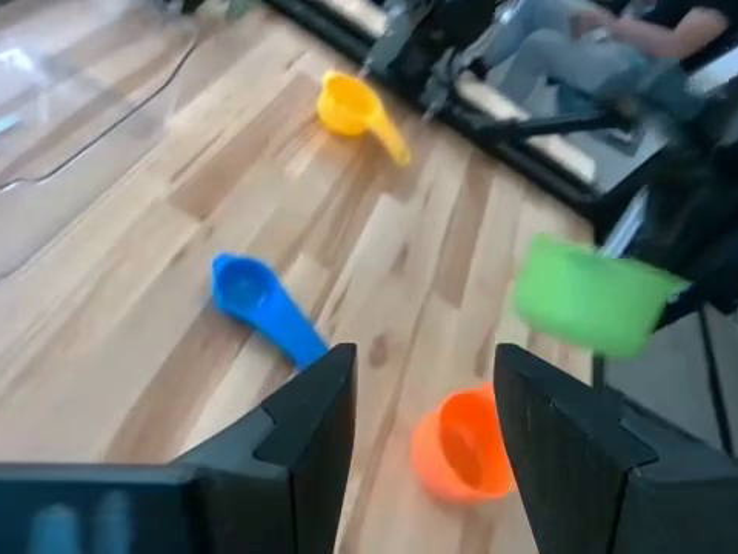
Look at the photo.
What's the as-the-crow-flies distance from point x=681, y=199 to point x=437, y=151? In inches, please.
Roughly 17.3 inches.
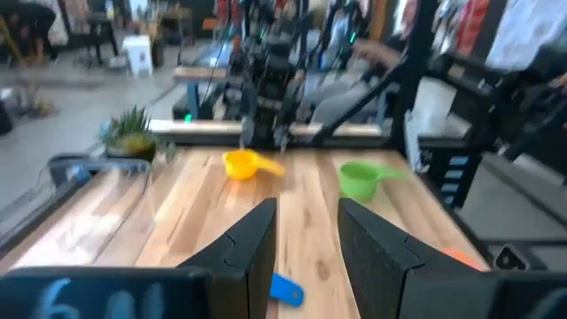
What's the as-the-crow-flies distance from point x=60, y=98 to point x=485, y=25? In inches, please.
Roughly 210.0 inches.
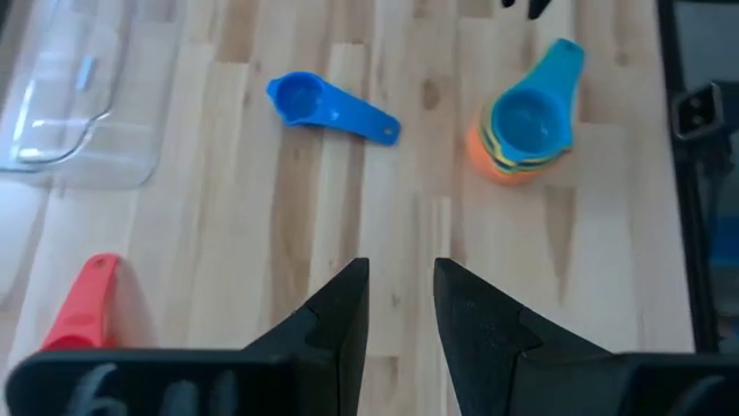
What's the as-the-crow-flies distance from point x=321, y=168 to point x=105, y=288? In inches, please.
Roughly 8.9 inches.
